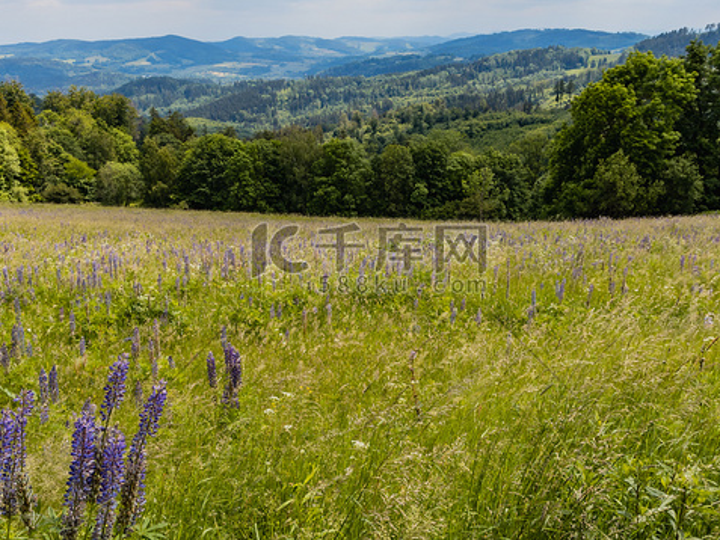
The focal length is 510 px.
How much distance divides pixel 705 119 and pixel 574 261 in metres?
43.0

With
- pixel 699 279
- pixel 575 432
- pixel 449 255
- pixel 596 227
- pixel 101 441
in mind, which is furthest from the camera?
pixel 596 227

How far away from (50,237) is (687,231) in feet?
60.6

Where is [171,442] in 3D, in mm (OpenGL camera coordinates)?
(-1202, -1100, -3306)

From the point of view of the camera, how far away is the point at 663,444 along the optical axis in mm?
3284

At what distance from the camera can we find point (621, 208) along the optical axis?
1496 inches

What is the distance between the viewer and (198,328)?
6.15 metres

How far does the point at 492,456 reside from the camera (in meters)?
3.41

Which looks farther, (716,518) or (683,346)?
(683,346)

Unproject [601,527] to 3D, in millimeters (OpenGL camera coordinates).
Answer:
(1339, -1423, -2858)

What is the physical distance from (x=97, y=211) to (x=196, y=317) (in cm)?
3260

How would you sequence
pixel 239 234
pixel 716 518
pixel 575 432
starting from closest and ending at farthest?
1. pixel 716 518
2. pixel 575 432
3. pixel 239 234

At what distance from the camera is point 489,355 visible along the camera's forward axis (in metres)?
5.37

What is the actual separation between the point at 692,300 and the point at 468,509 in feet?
16.5

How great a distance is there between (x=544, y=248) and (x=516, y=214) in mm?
67520

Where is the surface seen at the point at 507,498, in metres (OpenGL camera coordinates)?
(0.87, -1.34, -3.03)

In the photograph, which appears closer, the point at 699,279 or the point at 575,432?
the point at 575,432

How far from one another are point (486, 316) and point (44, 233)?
50.7 ft

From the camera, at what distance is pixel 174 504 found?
9.57ft

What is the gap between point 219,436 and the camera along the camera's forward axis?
3.59 metres

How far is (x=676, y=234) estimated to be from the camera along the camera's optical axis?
1384 centimetres

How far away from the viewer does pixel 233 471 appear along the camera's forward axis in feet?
10.8

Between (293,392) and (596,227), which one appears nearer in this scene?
(293,392)
